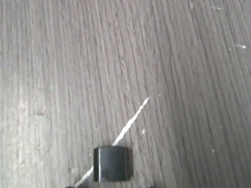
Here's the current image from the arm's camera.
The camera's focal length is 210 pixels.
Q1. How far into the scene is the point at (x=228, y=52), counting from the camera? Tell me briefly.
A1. About 11.9 centimetres.

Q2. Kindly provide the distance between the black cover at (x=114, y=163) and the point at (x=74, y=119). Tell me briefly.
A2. Estimated: 2.9 centimetres.

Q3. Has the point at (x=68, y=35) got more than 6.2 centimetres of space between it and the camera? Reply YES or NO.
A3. YES.

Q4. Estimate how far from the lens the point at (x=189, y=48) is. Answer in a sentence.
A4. The point at (x=189, y=48) sits about 11.8 centimetres away.

